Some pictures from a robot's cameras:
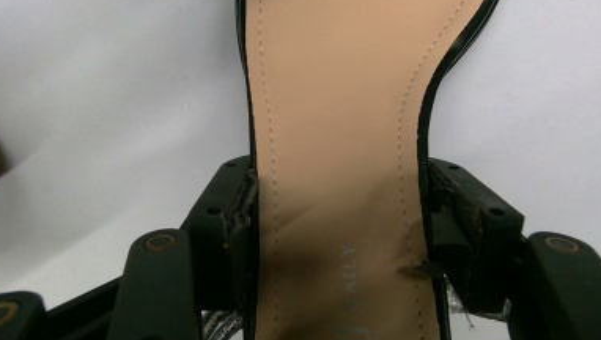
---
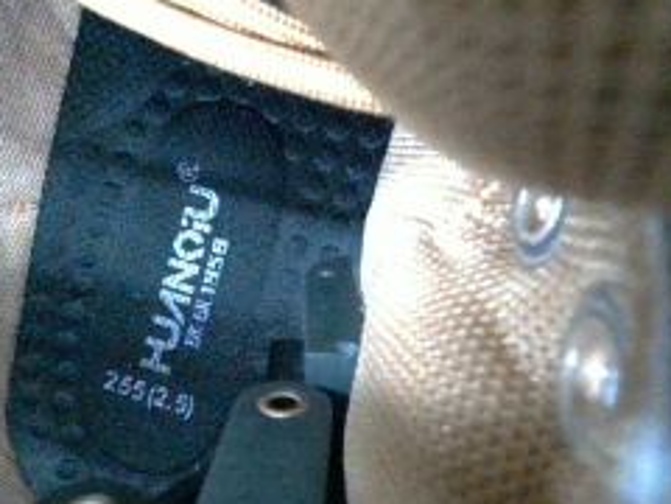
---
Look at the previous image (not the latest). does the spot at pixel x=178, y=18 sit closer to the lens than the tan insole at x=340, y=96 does No.
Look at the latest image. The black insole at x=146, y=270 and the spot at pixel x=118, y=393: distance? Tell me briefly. Estimated: 1.1 in.
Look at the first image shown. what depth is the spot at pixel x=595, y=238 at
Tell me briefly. Roughly 5.4 in.
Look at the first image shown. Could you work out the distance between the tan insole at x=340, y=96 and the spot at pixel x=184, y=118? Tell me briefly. ~2.7 in
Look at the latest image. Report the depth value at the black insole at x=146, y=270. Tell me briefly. I'd estimate 5.1 in.
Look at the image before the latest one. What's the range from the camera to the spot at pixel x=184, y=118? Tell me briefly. Depth: 5.1 in.
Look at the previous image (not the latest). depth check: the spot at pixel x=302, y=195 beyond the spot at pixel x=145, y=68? No.
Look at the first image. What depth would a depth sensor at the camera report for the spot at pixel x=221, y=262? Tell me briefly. The camera is 2.8 in from the spot at pixel x=221, y=262.
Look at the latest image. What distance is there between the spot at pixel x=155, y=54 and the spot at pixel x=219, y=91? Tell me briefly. Looks like 0.6 in.
